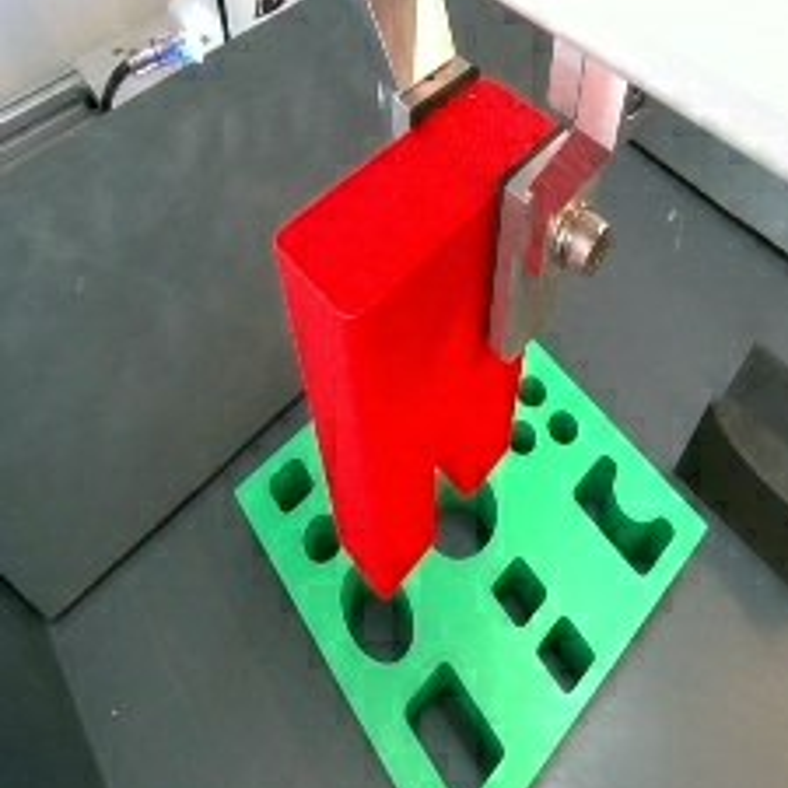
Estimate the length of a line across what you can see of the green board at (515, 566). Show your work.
Actual size ≈ 23.5 cm
Edges: (334, 667), (664, 483)
Size in pixels = √((664 − 334)² + (667 − 483)²) = 378 px
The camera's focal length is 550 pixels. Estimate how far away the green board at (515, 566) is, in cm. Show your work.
Distance from the camera = focal length × actual size ÷ size in pixels = 550 × 23.5 ÷ 378 = 34.2 cm
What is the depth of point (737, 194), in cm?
55.7
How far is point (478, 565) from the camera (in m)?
0.352
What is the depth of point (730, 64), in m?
0.065
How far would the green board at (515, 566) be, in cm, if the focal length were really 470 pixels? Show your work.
Distance from the camera = focal length × actual size ÷ size in pixels = 470 × 23.5 ÷ 378 = 29.2 cm
